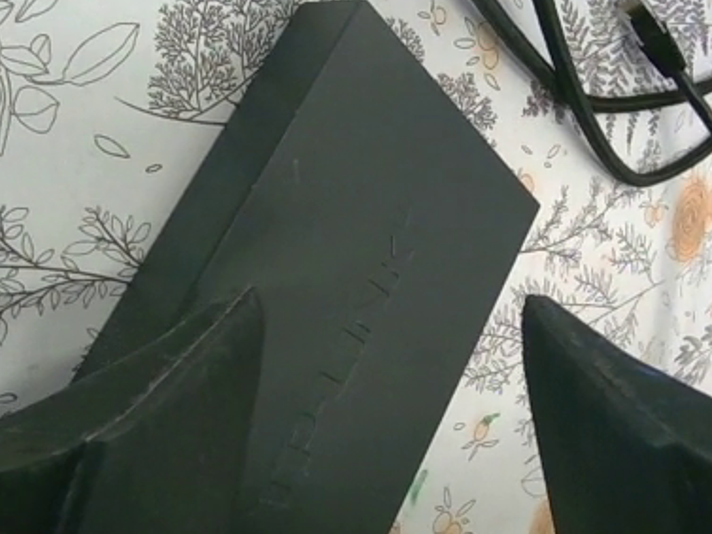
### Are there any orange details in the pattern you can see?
Yes, the pattern has some orange details in it.

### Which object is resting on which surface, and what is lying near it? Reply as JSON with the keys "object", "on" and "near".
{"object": "dark rectangular box", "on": "white cloth with a plant print", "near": "black cable"}

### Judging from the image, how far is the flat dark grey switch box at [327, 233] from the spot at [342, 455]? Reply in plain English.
About 60 mm, straight-line.

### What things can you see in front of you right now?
I can see a dark rectangular box, a black cable with a connector, and a white cloth printed with plants, along with my dark gripper fingers.

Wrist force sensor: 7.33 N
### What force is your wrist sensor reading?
My wrist force sensor is reading 7.33 N.

